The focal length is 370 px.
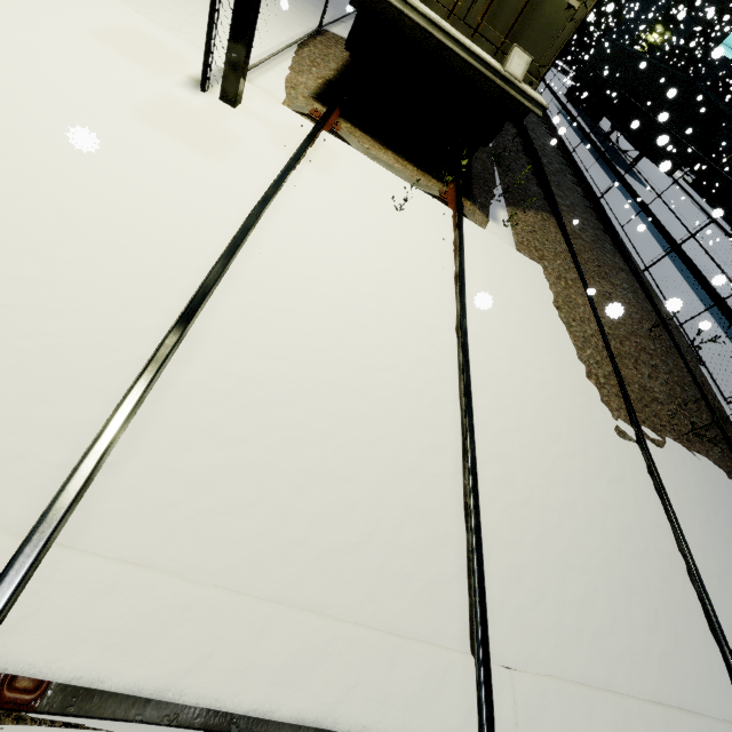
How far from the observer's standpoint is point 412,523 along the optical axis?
2.21 m

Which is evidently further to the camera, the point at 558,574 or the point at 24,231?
the point at 558,574

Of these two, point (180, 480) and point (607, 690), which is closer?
point (180, 480)

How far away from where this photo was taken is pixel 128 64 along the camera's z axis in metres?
3.47

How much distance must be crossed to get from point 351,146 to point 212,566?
492cm

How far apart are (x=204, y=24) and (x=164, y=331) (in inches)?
220

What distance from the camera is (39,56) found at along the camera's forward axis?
296cm

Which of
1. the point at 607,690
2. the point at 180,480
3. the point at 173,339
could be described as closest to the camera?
the point at 180,480

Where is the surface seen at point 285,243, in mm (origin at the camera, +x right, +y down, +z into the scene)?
(-682, -1039, 3094)

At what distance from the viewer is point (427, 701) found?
170cm

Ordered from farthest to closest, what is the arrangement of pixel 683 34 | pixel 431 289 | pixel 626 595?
pixel 683 34 > pixel 431 289 > pixel 626 595

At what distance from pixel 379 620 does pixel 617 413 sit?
3630mm

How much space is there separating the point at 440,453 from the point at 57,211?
9.66ft

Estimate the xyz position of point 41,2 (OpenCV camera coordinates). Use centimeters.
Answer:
(-300, -335, 338)

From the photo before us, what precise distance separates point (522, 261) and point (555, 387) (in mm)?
2311

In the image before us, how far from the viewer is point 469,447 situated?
264cm

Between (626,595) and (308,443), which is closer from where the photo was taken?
(308,443)

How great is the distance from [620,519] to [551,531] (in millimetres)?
925

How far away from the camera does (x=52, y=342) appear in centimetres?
184

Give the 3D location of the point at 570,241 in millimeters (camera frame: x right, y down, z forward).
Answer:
(3630, -2207, 6508)

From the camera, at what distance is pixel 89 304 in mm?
2033

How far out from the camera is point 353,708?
1.57m

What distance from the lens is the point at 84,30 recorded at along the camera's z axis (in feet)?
11.3
